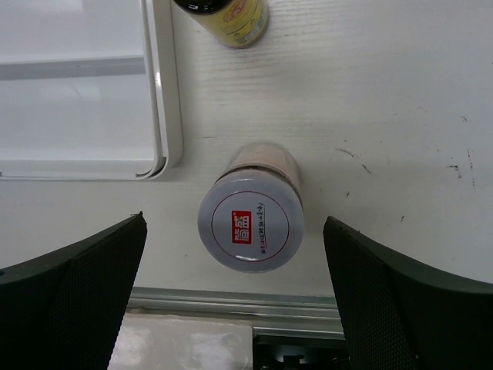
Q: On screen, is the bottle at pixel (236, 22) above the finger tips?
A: yes
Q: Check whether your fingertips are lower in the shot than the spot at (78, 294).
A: no
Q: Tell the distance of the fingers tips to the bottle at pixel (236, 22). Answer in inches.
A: 4.2 inches
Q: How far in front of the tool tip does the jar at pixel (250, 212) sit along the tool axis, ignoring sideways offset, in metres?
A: 0.015 metres
